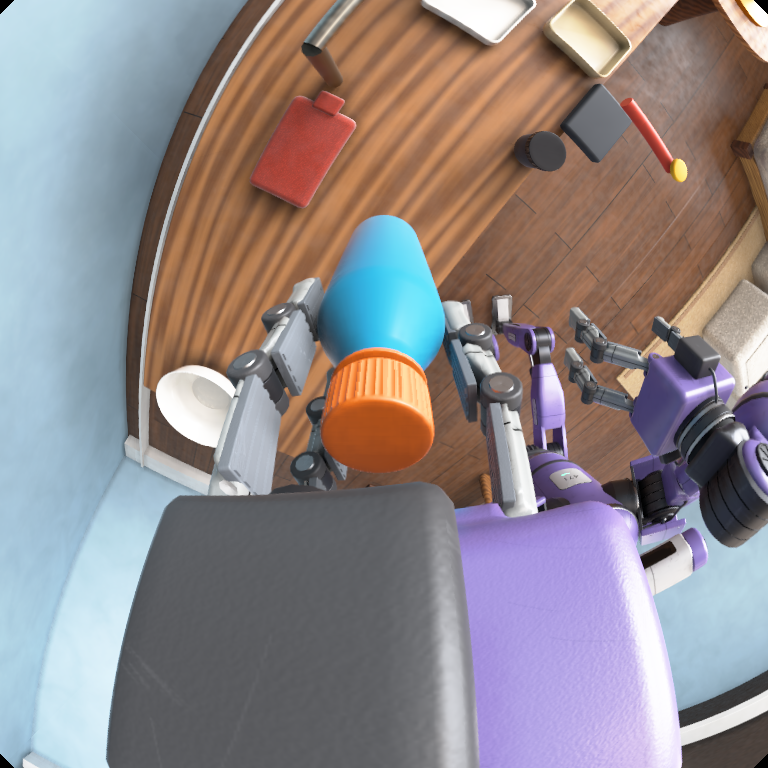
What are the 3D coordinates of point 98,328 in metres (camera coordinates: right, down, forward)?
(-1.434, -0.279, 1.148)

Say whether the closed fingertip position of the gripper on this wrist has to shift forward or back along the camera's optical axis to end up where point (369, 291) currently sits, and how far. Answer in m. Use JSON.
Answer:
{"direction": "back", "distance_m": 0.040}

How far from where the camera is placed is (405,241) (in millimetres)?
164

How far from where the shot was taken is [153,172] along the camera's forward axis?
94.4 centimetres

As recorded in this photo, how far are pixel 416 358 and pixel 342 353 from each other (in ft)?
0.084

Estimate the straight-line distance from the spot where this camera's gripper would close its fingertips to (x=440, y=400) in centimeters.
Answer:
170.6

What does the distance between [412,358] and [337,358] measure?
0.089 ft

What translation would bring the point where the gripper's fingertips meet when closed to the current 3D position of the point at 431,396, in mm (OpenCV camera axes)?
(267, 87, 1652)

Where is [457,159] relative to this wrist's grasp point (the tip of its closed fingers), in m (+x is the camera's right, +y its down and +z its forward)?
(0.122, -0.364, 0.289)

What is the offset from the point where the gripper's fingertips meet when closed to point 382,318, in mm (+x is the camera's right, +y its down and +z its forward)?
(-3, -6, -45)

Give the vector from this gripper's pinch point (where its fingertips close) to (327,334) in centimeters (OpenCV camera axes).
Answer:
(-2.4, -0.3, -3.2)

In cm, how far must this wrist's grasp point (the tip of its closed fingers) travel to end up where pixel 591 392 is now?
24.7

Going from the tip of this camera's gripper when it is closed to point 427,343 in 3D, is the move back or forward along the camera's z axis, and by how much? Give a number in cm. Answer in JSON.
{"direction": "back", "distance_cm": 3.6}

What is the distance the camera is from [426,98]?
1.229 feet

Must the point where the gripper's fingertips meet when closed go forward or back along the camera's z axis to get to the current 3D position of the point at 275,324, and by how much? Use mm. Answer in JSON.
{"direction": "back", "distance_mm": 35}

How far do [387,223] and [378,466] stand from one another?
16.4cm

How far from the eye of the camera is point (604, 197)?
105.7 cm

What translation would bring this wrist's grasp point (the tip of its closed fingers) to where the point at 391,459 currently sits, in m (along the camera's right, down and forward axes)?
(0.000, 0.039, -0.061)

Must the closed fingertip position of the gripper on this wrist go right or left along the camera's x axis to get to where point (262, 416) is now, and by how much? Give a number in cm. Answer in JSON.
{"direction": "left", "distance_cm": 3.7}

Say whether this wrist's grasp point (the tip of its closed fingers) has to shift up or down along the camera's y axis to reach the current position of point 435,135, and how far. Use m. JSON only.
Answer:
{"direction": "up", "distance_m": 0.395}
